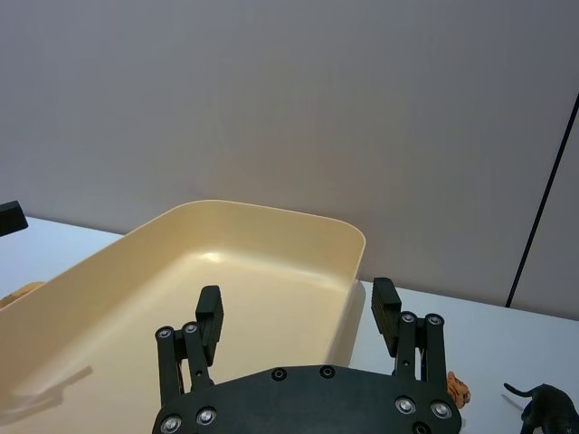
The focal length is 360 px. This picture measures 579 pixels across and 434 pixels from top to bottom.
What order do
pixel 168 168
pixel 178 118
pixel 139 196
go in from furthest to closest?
1. pixel 139 196
2. pixel 168 168
3. pixel 178 118

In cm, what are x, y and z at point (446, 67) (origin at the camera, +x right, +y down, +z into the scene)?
(14.6, -13.9, 32.7)

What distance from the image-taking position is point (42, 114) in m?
0.51

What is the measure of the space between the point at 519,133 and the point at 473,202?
0.259 ft

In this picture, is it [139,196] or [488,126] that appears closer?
[488,126]

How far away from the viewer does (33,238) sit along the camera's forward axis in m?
0.54

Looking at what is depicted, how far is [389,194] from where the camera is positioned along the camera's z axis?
1.304ft

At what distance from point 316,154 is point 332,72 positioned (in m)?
0.09

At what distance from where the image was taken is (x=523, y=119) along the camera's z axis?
325 mm

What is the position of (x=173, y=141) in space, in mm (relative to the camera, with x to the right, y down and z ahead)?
(-148, -98, 458)

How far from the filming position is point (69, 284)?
0.32 m

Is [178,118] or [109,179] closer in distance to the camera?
[178,118]

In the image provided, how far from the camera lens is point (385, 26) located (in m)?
0.33

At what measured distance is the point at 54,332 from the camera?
0.31m

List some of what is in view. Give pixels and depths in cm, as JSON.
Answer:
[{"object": "tub", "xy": [271, 244], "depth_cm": 46.4}]

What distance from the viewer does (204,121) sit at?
1.414 feet

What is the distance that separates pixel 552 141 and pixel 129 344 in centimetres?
44.5

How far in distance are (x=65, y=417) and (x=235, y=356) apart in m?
0.14
